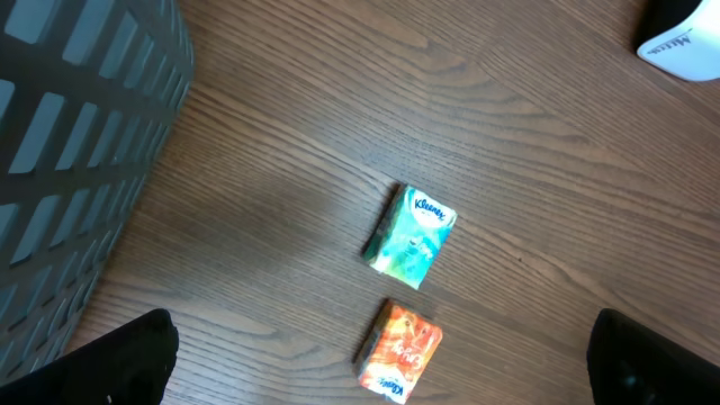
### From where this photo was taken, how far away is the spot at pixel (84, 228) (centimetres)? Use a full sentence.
The range from the camera to the spot at pixel (84, 228) is 18.8 cm.

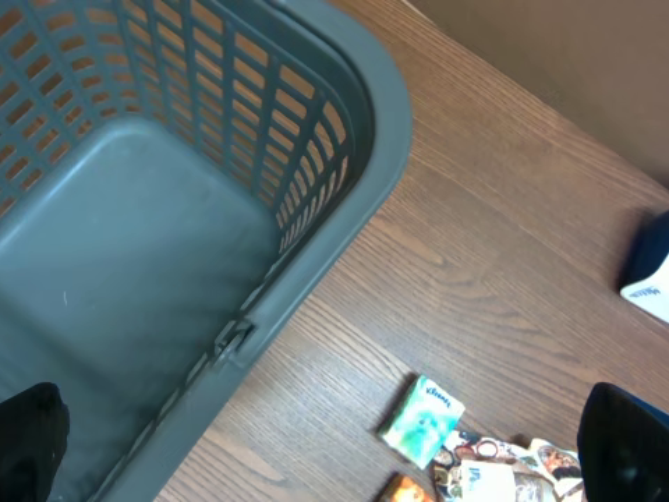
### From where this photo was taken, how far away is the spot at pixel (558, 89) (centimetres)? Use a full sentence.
The range from the camera to the spot at pixel (558, 89) is 58.9 cm.

